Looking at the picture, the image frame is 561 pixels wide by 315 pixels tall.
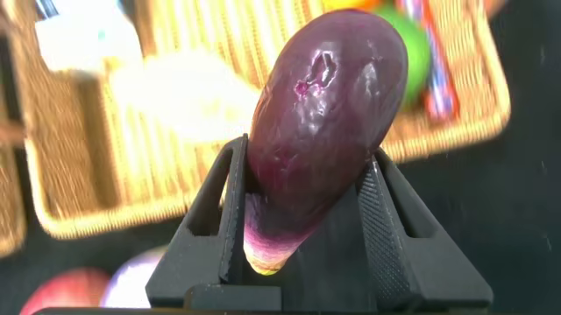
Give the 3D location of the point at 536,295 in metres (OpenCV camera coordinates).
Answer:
(0.236, 0.123, 0.258)

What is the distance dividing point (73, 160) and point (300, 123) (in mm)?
287

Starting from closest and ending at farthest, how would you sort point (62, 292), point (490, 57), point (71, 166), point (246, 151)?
point (246, 151) < point (490, 57) < point (62, 292) < point (71, 166)

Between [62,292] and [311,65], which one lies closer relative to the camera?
[311,65]

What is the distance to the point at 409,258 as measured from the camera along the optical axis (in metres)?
0.074

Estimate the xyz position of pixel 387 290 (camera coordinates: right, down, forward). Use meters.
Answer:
(0.032, 0.038, 0.083)

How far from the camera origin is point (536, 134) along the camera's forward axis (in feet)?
0.900

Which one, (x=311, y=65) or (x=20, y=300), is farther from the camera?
(x=20, y=300)

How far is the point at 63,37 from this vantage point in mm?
272

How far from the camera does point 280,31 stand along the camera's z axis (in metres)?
0.303

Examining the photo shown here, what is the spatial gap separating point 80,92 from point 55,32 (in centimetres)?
6.1

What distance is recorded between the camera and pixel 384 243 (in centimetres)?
8.6

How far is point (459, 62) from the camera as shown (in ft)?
0.815

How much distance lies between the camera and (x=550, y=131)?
27.3 centimetres

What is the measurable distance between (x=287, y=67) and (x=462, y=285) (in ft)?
0.249

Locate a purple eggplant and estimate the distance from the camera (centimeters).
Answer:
[320,122], 8.5 centimeters

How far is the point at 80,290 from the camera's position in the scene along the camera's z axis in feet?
0.853

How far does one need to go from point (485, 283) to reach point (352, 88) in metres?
0.060
